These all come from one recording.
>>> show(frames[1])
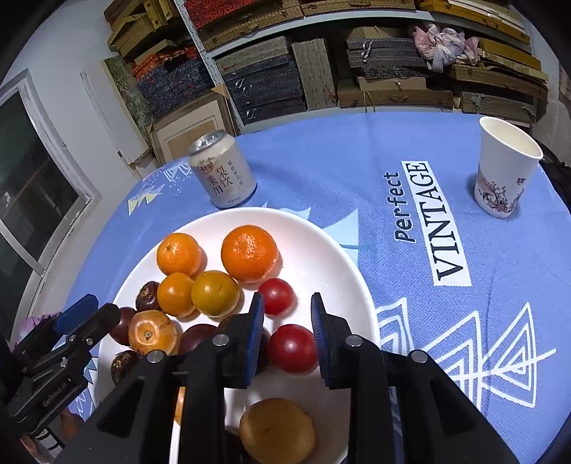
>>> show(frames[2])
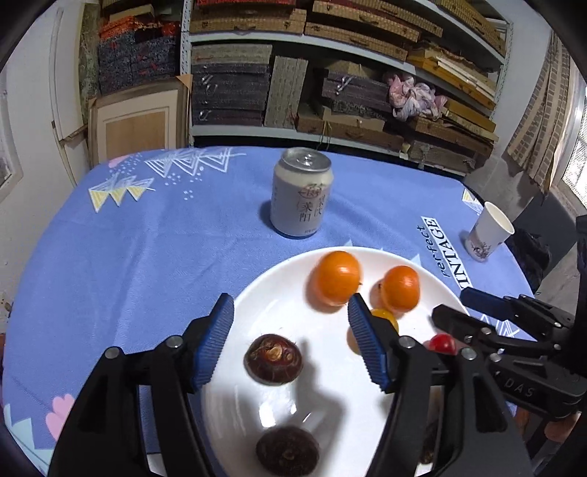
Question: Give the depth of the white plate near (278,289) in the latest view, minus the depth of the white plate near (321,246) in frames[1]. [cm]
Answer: 3.5 cm

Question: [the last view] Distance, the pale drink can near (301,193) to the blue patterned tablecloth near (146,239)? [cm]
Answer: 19.1 cm

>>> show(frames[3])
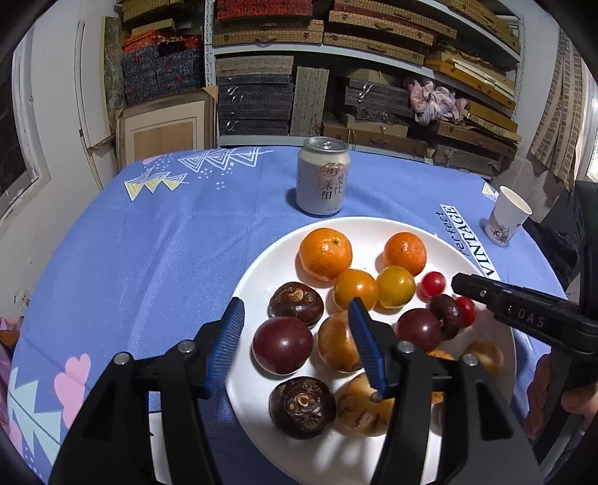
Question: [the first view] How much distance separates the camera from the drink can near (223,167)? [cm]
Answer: 23.5 cm

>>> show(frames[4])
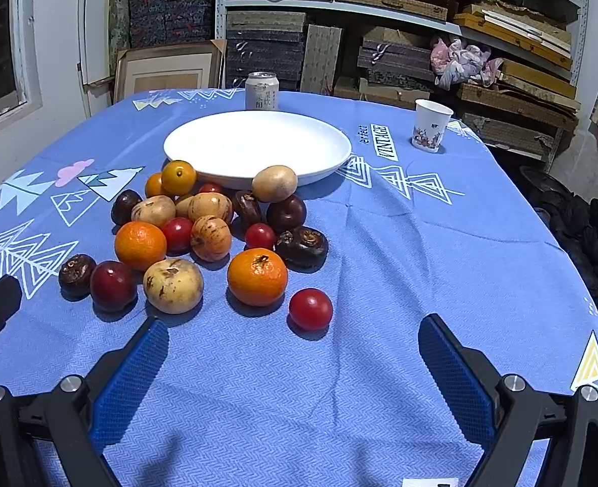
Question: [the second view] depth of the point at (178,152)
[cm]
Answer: 37.0 cm

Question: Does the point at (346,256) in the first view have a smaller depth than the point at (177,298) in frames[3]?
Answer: yes

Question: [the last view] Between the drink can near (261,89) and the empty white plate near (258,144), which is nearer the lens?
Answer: the empty white plate

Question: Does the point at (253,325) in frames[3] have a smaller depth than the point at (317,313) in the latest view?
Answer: yes

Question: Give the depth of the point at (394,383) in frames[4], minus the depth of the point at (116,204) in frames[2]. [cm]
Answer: -7.3 cm

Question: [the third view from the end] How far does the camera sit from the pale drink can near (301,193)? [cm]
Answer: 22.5 cm

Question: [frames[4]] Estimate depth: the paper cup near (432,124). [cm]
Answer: 48.5 cm

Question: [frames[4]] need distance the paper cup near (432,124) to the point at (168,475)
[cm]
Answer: 58.2 cm

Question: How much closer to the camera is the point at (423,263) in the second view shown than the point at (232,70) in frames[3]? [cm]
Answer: 62.3 cm

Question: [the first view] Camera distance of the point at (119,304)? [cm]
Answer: 18.7 cm

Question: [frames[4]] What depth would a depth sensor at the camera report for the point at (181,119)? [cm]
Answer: 55.6 cm

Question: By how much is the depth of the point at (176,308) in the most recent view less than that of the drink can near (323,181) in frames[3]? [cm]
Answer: 5.3 cm

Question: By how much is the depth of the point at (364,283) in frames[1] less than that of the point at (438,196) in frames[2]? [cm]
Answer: 28.2 cm

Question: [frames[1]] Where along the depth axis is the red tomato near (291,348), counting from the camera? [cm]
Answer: 11.6 cm

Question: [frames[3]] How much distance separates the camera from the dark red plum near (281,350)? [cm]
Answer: 12.9 cm

